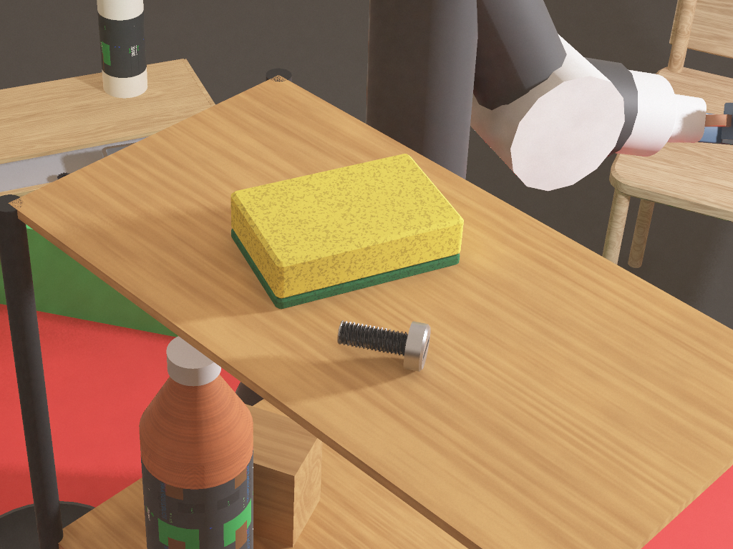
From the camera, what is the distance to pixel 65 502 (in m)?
1.268

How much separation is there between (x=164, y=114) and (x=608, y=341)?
1842mm

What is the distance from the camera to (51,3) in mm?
3734

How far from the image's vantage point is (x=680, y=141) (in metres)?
1.140

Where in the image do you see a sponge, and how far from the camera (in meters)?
(344, 229), 0.728 meters

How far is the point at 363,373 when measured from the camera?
0.689m

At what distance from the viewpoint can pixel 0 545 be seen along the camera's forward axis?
125.4 centimetres

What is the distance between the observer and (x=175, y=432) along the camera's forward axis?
2.683ft

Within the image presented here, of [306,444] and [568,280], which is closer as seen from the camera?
[568,280]

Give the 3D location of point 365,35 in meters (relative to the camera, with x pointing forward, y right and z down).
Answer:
(3.685, -0.003, -0.602)

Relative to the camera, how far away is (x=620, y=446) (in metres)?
0.659

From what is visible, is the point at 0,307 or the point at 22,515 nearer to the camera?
the point at 22,515

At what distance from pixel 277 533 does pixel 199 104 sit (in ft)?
5.373

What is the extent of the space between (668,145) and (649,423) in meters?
1.901

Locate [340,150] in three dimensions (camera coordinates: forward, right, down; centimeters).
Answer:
(83.5, -1.5, -7.1)

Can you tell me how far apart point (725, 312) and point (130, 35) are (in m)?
1.281

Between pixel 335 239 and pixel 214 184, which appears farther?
pixel 214 184

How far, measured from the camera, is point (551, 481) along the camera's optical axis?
0.640m
